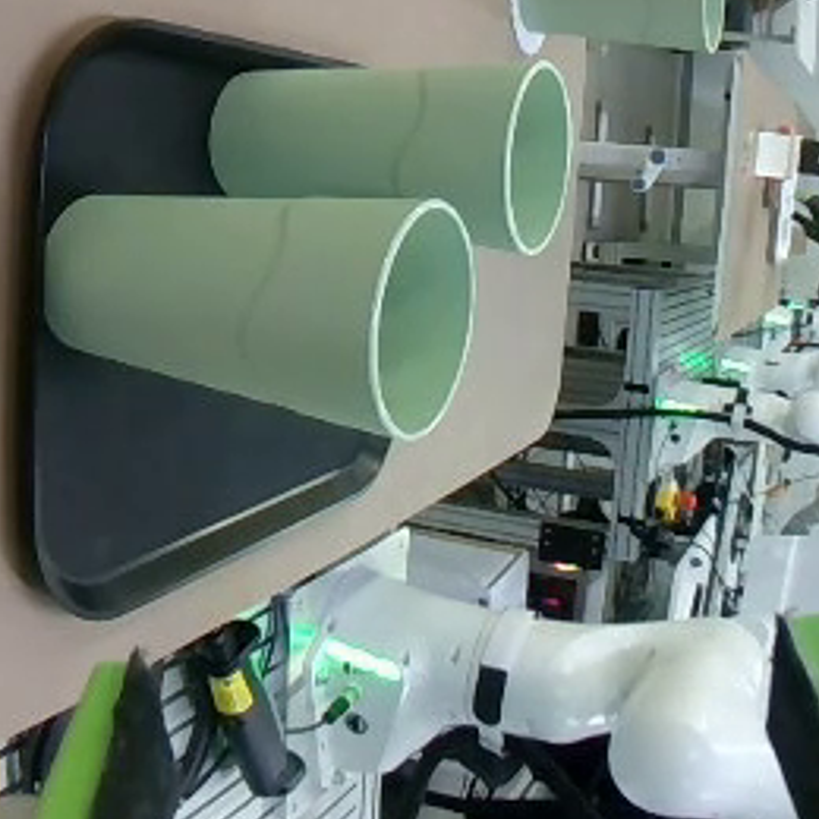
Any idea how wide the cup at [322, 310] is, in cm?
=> 7.1 centimeters
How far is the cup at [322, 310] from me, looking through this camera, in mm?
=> It's roughly 373 millimeters from the lens.
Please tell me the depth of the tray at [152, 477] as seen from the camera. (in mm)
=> The camera is 523 millimeters from the tray at [152, 477].
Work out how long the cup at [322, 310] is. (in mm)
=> I'd guess 170 millimeters.
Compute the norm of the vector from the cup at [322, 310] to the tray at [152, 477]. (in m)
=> My estimate is 0.203 meters.
